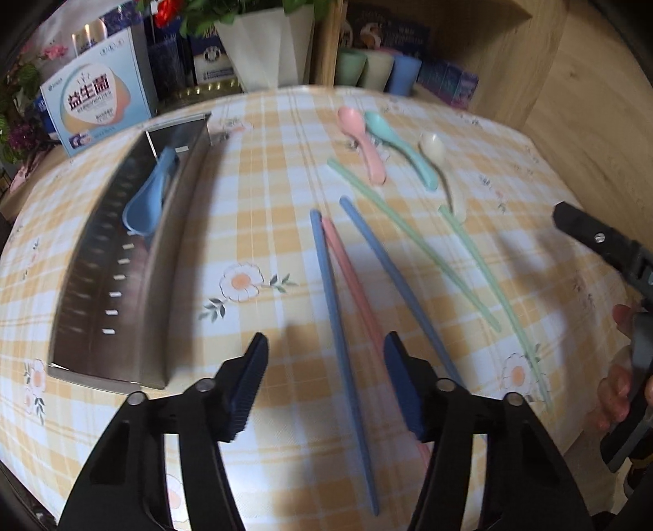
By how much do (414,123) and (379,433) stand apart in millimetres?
406

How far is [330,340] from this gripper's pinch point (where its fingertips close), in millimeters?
25

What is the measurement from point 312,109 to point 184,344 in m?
0.342

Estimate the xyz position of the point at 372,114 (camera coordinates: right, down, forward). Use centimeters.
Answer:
(6.3, -21.0, 28.5)

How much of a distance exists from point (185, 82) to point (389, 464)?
0.770 metres

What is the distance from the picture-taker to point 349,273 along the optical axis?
0.583 feet

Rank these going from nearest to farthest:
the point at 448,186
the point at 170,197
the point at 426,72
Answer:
the point at 170,197, the point at 448,186, the point at 426,72

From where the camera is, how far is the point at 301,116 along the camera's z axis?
0.995 feet

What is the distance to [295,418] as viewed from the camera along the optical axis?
0.416 ft

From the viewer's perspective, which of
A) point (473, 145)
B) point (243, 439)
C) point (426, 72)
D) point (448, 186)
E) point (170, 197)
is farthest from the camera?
point (426, 72)

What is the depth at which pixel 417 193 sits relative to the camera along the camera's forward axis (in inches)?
9.22

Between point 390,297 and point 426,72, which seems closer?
point 390,297

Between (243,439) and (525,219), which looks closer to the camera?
(243,439)

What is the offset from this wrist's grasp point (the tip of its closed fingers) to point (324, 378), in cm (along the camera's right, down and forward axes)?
(0.0, 2.9, 1.0)

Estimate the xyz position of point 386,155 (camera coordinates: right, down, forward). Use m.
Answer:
(0.072, -0.136, 0.267)

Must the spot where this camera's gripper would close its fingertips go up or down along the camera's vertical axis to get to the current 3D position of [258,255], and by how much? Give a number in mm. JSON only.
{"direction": "up", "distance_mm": 47}

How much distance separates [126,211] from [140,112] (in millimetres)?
387

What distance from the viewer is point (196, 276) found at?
167 mm

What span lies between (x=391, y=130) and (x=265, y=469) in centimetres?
36.6

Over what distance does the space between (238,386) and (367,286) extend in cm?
12.0

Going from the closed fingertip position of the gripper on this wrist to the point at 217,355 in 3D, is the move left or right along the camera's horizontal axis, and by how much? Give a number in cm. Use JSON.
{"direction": "left", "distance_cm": 6.7}

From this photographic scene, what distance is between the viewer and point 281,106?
313 millimetres

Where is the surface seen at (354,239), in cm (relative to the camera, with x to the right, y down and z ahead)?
(2.3, -2.5, 19.6)

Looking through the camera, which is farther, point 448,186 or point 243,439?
point 448,186

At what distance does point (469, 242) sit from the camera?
0.680ft

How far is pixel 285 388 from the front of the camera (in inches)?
5.35

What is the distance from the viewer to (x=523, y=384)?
0.141 m
